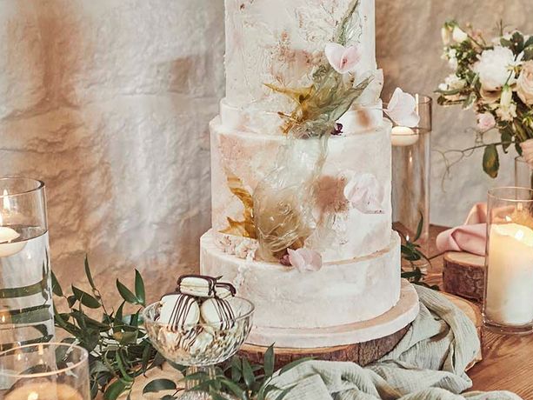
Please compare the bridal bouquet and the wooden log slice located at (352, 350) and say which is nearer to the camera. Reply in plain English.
The wooden log slice, I think.
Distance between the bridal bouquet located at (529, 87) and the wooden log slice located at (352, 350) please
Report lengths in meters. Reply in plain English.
My estimate is 0.58 m.
